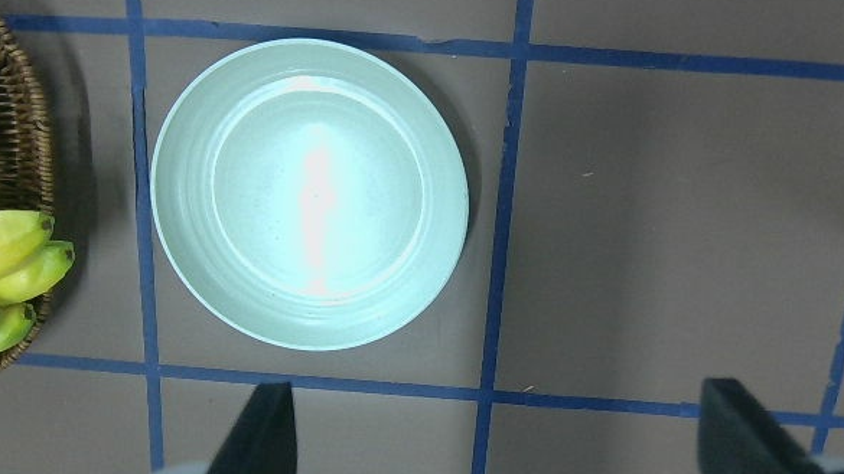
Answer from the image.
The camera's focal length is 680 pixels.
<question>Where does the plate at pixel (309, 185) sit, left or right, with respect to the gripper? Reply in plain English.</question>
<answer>The plate at pixel (309, 185) lies to the gripper's left.</answer>
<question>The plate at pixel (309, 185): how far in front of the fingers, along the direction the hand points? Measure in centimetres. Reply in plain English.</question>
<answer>The gripper's remaining advance to be level with the plate at pixel (309, 185) is 27.4 cm.</answer>
